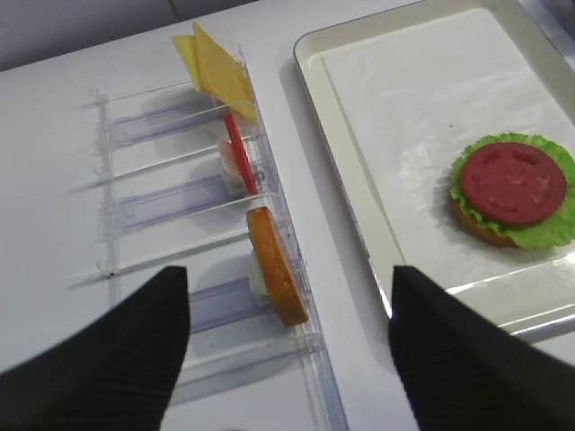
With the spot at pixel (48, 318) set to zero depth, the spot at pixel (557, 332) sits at -6.0 cm.
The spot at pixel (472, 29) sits 50.3 cm from the camera.
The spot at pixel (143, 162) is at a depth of 47.9 cm.
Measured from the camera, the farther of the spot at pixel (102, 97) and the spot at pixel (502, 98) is the spot at pixel (102, 97).
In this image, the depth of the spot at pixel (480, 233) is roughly 37.8 cm.
